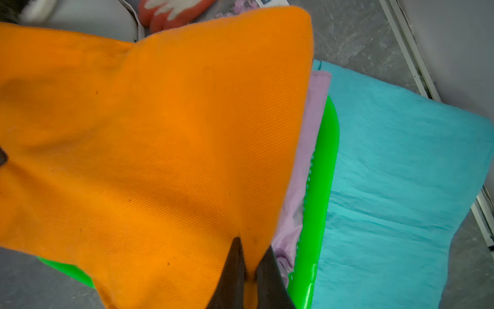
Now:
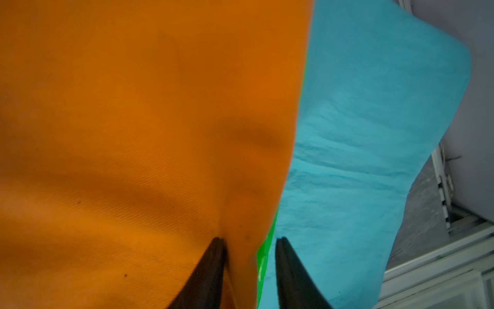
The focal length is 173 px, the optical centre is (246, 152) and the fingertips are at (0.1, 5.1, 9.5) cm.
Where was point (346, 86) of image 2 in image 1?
[374, 150]
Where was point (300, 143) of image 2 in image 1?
[337, 192]
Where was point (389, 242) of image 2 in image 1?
[434, 298]
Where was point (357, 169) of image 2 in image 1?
[391, 219]
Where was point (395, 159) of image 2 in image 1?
[429, 213]
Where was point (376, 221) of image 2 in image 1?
[416, 272]
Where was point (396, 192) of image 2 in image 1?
[434, 245]
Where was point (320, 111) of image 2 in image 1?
[353, 168]
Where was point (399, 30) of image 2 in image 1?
[417, 110]
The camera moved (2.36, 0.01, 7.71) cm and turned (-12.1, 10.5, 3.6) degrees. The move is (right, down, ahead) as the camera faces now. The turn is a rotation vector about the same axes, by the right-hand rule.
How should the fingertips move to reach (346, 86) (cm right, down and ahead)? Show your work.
Same point in image 1: (374, 150)
Lens distortion: small, but non-square pixels can throw off triangulation
Estimated depth: about 18.1 cm
Right of the camera: about 10.5 cm
Down from the camera: about -6.4 cm
From the fingertips = (right, down, depth) - fingertips = (10.5, -6.4, 18.1) - (0.1, 5.1, 9.5) = (10.4, -11.5, 8.6) cm
Between the fingers? no
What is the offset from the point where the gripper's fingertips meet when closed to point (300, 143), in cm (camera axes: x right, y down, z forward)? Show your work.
Same point in image 1: (337, 192)
Lens distortion: small
Corrected for the turn = (337, 192) rotated by (12.1, -10.5, -3.6) degrees = (299, 149)
Disparity in y = 149 - 143 = 6 px, too small to triangulate
Estimated depth: about 17.6 cm
Right of the camera = (x - centre x) * depth / focal length = (300 - 246) * 17.6 / 173 = 5.5 cm
Down from the camera = (y - centre y) * depth / focal length = (143 - 152) * 17.6 / 173 = -0.9 cm
From the fingertips = (right, down, depth) - fingertips = (5.5, -0.9, 17.6) - (0.1, 5.1, 9.5) = (5.4, -6.0, 8.1) cm
Between the fingers? no
